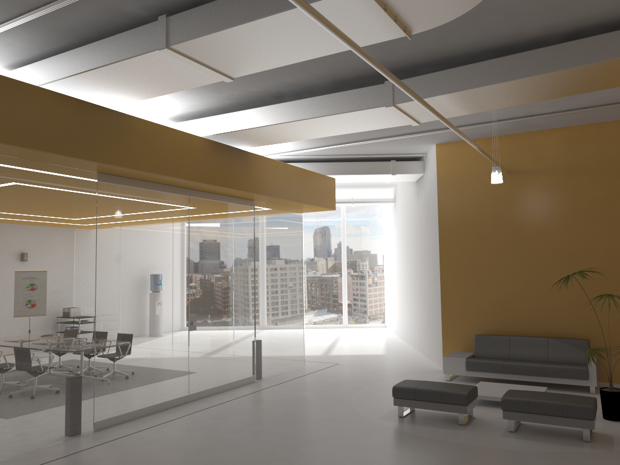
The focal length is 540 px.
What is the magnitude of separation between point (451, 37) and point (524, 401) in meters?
4.28

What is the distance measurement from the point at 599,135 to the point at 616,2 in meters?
4.76

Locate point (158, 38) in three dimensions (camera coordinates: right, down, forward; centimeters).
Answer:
(-145, -186, 513)

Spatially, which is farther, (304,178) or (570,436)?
(304,178)

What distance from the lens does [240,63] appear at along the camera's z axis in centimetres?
554

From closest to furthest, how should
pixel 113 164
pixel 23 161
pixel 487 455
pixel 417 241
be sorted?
pixel 487 455
pixel 23 161
pixel 113 164
pixel 417 241

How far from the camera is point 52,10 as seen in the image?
510 centimetres

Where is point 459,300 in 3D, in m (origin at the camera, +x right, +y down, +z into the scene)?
(2.92, 1.32, 10.46)

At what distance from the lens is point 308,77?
7032 millimetres

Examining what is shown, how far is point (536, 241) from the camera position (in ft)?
32.2

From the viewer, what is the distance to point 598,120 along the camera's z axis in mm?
9279

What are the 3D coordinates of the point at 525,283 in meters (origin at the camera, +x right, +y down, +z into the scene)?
(3.96, 0.94, 9.88)

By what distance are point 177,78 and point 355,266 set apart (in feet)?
44.3

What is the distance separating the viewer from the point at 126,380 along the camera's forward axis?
7204mm

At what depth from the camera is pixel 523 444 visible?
19.7 ft

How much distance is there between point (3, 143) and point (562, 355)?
28.7 ft

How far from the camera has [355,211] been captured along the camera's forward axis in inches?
744

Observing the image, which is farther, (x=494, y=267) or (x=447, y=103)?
(x=494, y=267)

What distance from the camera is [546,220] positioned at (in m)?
9.76

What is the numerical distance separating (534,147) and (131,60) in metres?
7.47

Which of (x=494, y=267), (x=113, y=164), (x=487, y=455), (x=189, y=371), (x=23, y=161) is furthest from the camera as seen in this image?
(x=494, y=267)

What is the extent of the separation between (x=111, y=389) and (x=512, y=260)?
7207mm

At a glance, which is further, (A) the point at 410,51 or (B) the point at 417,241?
(B) the point at 417,241
